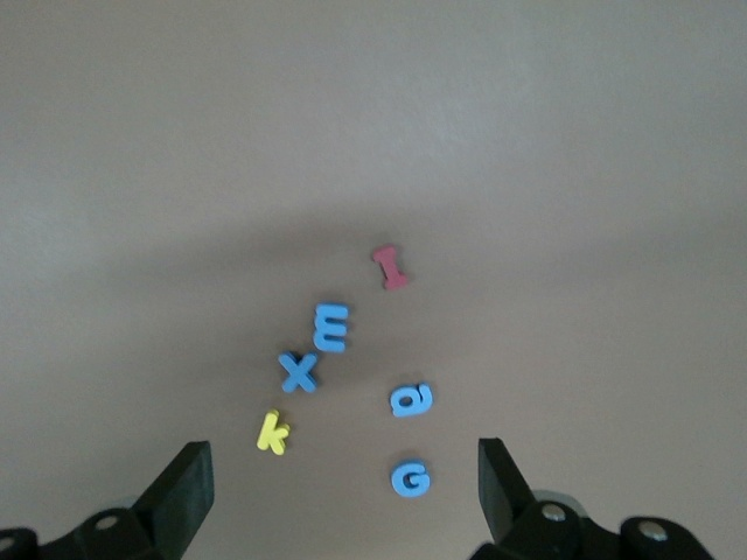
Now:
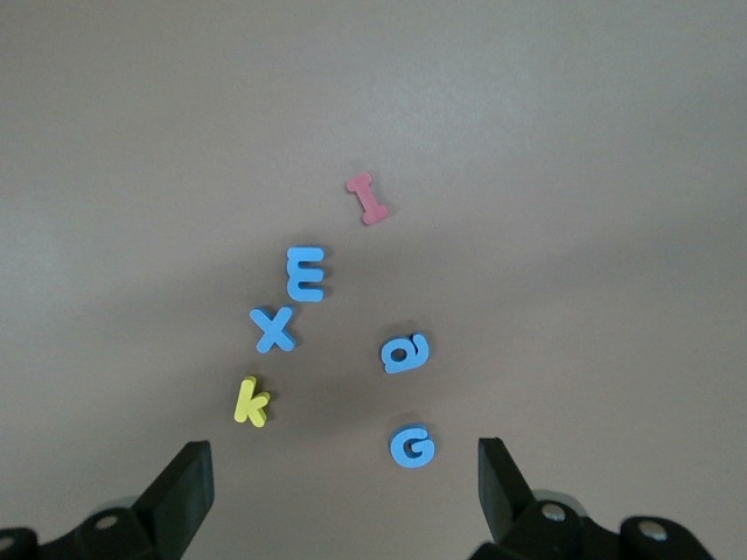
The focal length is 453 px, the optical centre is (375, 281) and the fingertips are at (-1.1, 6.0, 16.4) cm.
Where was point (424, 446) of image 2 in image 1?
[421, 479]
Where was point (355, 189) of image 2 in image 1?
[380, 260]
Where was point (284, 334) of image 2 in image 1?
[307, 377]
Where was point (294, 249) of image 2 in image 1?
[322, 305]
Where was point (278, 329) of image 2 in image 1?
[302, 373]
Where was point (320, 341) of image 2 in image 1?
[338, 386]
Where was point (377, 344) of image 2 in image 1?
[388, 391]
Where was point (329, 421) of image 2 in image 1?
[340, 454]
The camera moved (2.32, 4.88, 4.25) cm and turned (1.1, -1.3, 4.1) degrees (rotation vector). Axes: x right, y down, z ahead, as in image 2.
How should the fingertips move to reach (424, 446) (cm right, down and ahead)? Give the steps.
Same point in image 1: (421, 479)
Lens distortion: small
Without the rotation = (421, 479) rotated by (-1.1, 1.3, -4.1) degrees = (446, 486)
Parallax in y = 486 − 446 = 40 px
Pixels from centre = 486 − 281 = 205 px
Depth = (focal length × move down − pixels from centre × move ahead) ÷ parallax = (453 × 4.88 − 205 × 4.25) ÷ 40 = (2210.64 − 871.25) ÷ 40 = 1339.39 ÷ 40 = 33.5 cm
Right of the camera = (x − centre x) × depth ÷ focal length = (424 − 375) × 33.5 ÷ 453 = 3.6 cm
Down from the camera = (y − centre y) × depth ÷ focal length = (446 − 281) × 33.5 ÷ 453 = 12.2 cm
From the fingertips = (right, down, depth) − fingertips = (3.6, 12.2, 33.5) − (-1.1, 6.0, 16.4) = (4.7, 6.2, 17.1) cm
Would the fingertips close on that exact spot? no
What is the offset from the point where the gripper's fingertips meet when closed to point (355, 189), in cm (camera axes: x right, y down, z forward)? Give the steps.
Same point in image 1: (380, 260)
Lens distortion: small
Without the rotation = (380, 260) rotated by (-1.1, 1.3, -4.1) degrees = (389, 268)
Parallax in y = 268 − 189 = 79 px
Pixels from centre = 268 − 281 = -13 px
Depth = (focal length × move down − pixels from centre × move ahead) ÷ parallax = (453 × 4.88 − (-13) × 4.25) ÷ 79 = (2210.64 − (-55.25)) ÷ 79 = 2265.89 ÷ 79 = 28.7 cm
Right of the camera = (x − centre x) × depth ÷ focal length = (355 − 375) × 28.7 ÷ 453 = -1.3 cm
Down from the camera = (y − centre y) × depth ÷ focal length = (189 − 281) × 28.7 ÷ 453 = -5.8 cm
From the fingertips = (right, down, depth) − fingertips = (-1.3, -5.8, 28.7) − (-1.1, 6.0, 16.4) = (-0.2, -11.8, 12.3) cm
Would the fingertips close on that exact spot? no
